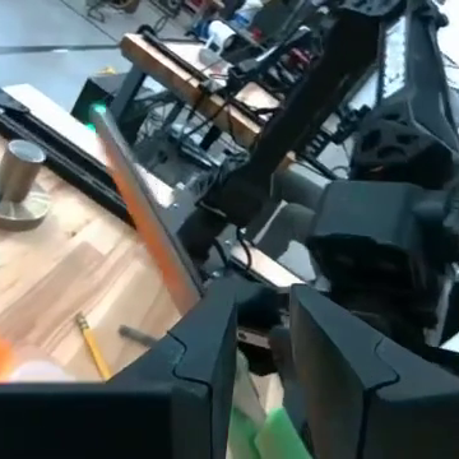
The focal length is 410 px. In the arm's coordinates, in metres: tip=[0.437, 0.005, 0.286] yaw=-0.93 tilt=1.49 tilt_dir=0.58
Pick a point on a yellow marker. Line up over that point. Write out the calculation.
Yellow marker: pixel (102, 365)
Going straight down, the gripper lands: below the picture
Gap right in the picture ≈ 0.015 m
Gap up in the picture ≈ 0.217 m
Picture right, in the arm's axes = (cos(yaw), sin(yaw)) = (cos(-0.93), sin(-0.93)) = (0.598, -0.802)
Picture up, in the arm's axes = (-sin(yaw), cos(yaw)) = (0.802, 0.598)
Move = gap right × picture right + gap up × picture up = 0.015 × (0.598, -0.802) + 0.217 × (0.802, 0.598) = (0.183, 0.118) m
New position = tip + move = (0.437, 0.005) + (0.183, 0.118) = (0.620, 0.123) m
Distance to move = √(0.183² + 0.118²) = 0.218 m
Already lined up (within 0.02 m)? 0.218 ≥ 0.02, so no
